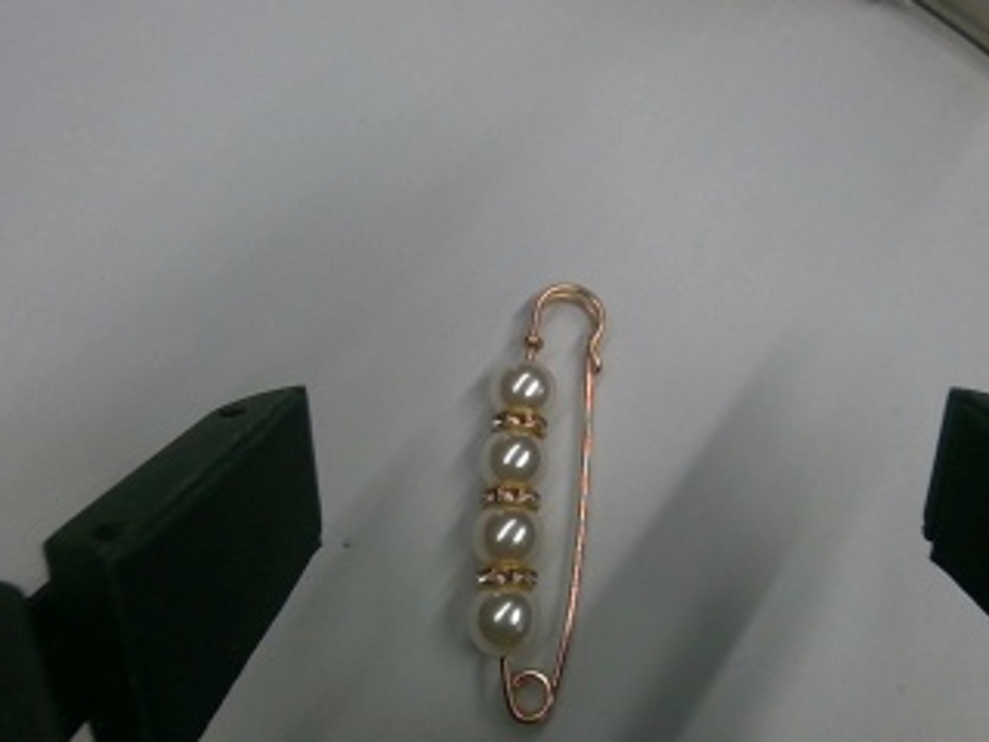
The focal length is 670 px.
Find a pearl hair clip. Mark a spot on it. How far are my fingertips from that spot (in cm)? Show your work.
Where the fingertips would meet: pixel (619, 415), depth ≈ 11.4 cm
Pearl hair clip: pixel (505, 610), depth ≈ 11.3 cm
Forward = object depth − fingertip depth = 11.3 − 11.4 = -0.1 cm
Right of the fingertips ≈ -1.9 cm
Down from the fingertips ≈ 3.3 cm
Straight-line distance = √(forward² + right² + down²) = √((-0.1)² + (-1.9)² + 3.3²) = 3.8 cm
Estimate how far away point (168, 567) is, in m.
0.062
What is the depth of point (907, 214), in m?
0.157
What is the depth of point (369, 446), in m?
0.123
